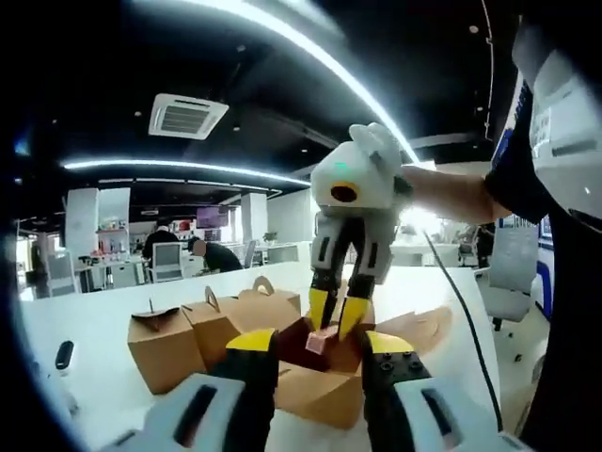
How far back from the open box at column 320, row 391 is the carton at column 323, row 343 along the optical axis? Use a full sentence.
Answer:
The distance from the camera to the carton at column 323, row 343 exceeds that to the open box at column 320, row 391 by 0.05 metres.
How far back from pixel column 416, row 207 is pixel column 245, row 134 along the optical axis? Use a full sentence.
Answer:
The distance from the camera to pixel column 245, row 134 exceeds that to pixel column 416, row 207 by 2.40 metres.
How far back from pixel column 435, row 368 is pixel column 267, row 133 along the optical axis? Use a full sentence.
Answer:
The distance from the camera to pixel column 267, row 133 exceeds that to pixel column 435, row 368 by 2.58 metres.
